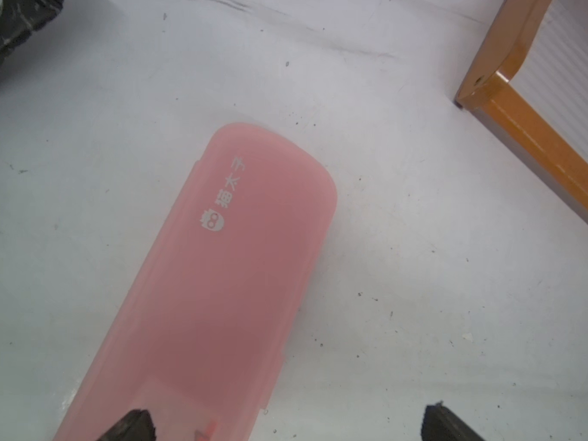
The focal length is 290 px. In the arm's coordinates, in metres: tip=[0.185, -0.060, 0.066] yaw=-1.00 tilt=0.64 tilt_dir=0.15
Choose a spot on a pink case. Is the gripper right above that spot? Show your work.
Pink case: at (189, 357)
Where the gripper would land: (246, 372)
Offset right in the image ~ -0.029 m
Offset up in the image ~ 0.009 m
Image right, in the arm's axes = (cos(yaw), sin(yaw)) = (cos(-1.00), sin(-1.00)) = (0.540, -0.841)
Image up, in the arm's axes = (-sin(yaw), cos(yaw)) = (0.841, 0.540)
Move = offset right * image right + offset up * image up = -0.029 * (0.540, -0.841) + 0.009 * (0.841, 0.540) = (-0.008, 0.029) m
Goal = tip + move = (0.185, -0.060) + (-0.008, 0.029) = (0.177, -0.031) m
Length of the move = sqrt((-0.008)**2 + 0.029**2) = 0.030 m
Lined up (within 0.02 m)? 0.030 >= 0.02, so no
